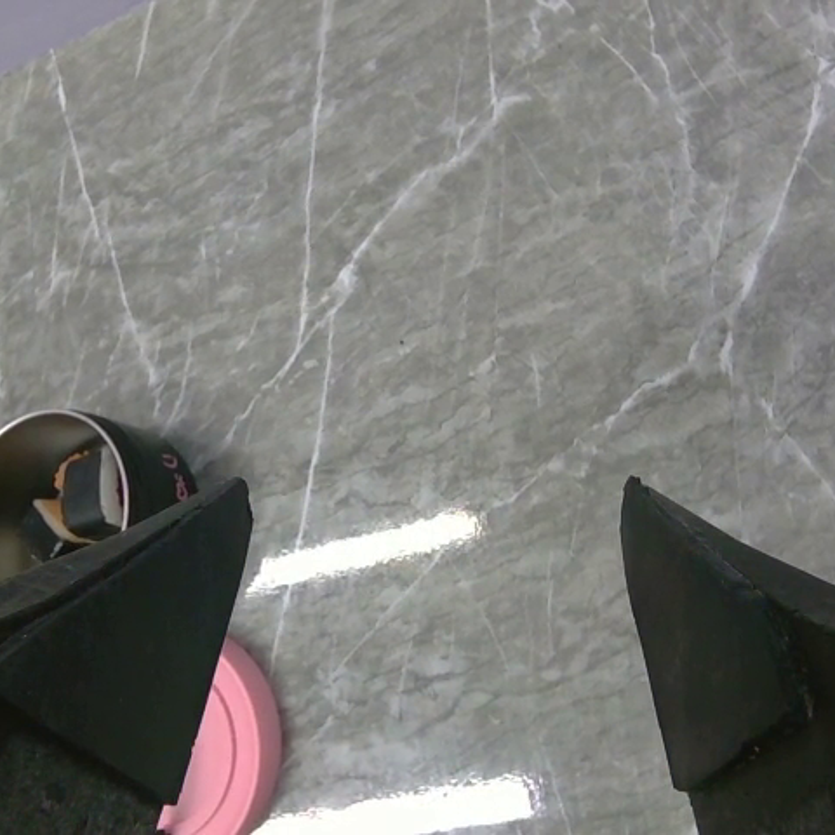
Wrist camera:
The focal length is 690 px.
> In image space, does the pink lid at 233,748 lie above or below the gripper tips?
Below.
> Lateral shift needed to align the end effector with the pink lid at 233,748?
108 mm left.
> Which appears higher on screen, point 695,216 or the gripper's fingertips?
Point 695,216.
